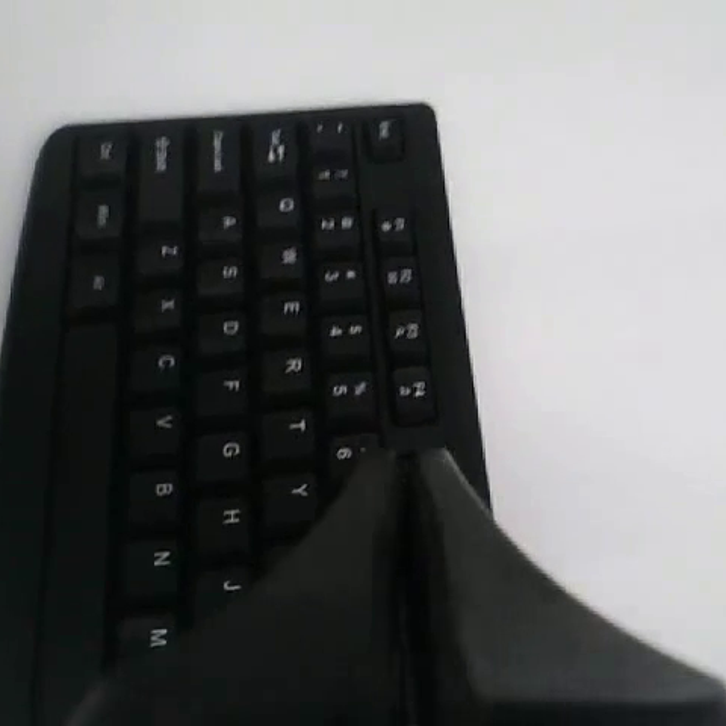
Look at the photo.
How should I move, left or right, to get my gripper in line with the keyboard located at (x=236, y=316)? left
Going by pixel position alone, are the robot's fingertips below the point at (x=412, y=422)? yes
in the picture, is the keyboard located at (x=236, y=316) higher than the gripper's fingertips yes
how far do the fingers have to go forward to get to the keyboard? about 12.0 cm
